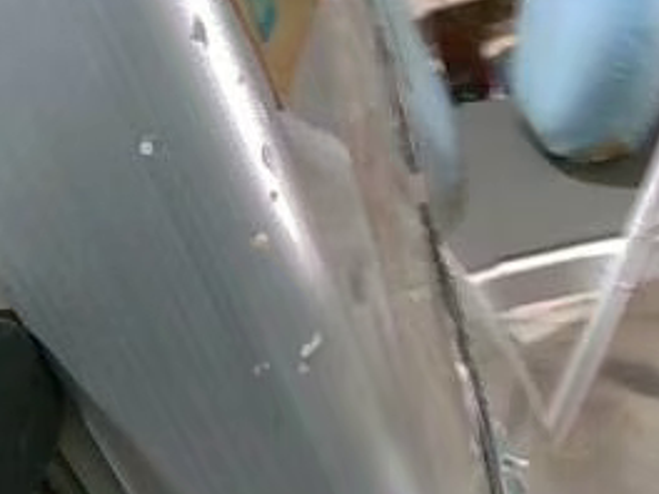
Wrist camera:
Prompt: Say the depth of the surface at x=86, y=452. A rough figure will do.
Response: 10 cm

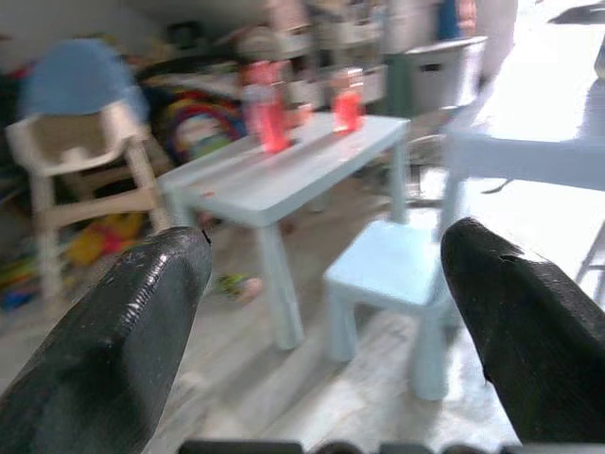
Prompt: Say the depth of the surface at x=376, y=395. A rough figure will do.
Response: 95 cm

